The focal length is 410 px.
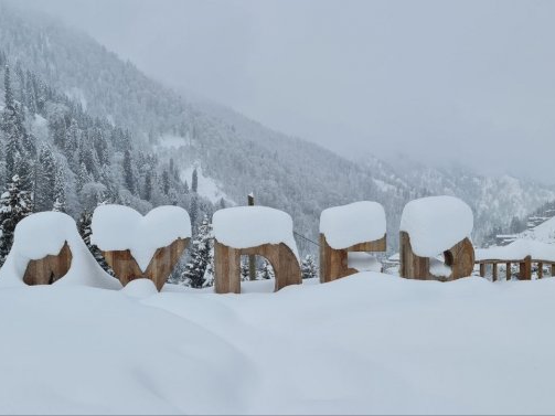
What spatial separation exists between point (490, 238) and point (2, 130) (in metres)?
86.4

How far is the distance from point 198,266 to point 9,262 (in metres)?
17.7

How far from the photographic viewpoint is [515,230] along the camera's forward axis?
6756 centimetres

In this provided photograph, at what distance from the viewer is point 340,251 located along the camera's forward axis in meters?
5.79

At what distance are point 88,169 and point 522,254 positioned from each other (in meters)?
78.7

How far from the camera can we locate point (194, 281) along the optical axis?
2287cm

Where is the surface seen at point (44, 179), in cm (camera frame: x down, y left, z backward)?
(-385, 3126, -5498)

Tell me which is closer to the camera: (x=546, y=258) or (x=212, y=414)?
(x=212, y=414)

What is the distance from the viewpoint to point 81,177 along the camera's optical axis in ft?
227

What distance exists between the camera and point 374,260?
241 inches

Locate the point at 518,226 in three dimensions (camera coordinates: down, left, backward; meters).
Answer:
(3.17, -40.49, -69.13)

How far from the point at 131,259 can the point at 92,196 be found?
204 feet

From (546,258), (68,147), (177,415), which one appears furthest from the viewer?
(68,147)

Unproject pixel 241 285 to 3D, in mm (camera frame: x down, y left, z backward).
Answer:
(1187, 561, -6296)

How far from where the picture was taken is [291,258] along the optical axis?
19.1ft

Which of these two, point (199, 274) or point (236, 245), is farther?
point (199, 274)

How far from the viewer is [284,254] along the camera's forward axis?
5809 millimetres

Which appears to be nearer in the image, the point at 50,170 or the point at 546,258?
the point at 546,258

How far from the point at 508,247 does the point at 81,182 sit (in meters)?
71.1

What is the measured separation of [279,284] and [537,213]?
247ft

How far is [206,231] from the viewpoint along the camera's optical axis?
22400 mm

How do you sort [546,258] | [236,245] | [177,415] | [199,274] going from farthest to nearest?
[199,274] → [546,258] → [236,245] → [177,415]

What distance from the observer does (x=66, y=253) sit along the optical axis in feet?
20.0
